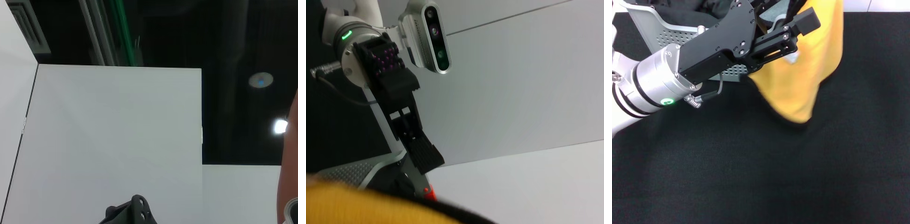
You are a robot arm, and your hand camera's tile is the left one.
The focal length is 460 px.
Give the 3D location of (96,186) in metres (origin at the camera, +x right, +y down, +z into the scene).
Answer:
(-0.107, 0.153, 0.923)

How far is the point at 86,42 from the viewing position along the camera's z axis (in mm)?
2899

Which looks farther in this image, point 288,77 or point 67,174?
point 288,77

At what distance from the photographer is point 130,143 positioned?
0.970m

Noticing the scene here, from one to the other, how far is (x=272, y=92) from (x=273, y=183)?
2.421 meters

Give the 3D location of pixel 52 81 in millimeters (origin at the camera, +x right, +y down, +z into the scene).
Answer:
(-220, -69, 1038)

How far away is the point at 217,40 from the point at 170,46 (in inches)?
12.67

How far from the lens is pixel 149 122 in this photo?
0.995 m

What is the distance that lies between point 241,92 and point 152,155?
294.1 centimetres

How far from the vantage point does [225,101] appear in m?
3.764

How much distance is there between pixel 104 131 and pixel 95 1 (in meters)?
1.663

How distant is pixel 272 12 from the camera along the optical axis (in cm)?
303.5

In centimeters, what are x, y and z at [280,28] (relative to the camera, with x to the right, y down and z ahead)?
(89.0, -56.7, 317.5)

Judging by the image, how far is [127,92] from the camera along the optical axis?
1032 mm

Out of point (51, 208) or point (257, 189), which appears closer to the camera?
point (51, 208)

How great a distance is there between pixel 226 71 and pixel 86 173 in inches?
104.39

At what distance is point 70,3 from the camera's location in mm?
2614

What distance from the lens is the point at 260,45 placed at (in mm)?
3329

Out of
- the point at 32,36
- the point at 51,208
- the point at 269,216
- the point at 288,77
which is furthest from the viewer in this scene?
the point at 288,77

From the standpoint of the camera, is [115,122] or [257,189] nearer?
[115,122]

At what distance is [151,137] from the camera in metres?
0.977

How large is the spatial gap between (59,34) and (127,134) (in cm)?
200.2

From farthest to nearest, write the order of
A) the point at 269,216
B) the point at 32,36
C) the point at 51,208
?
the point at 32,36
the point at 269,216
the point at 51,208
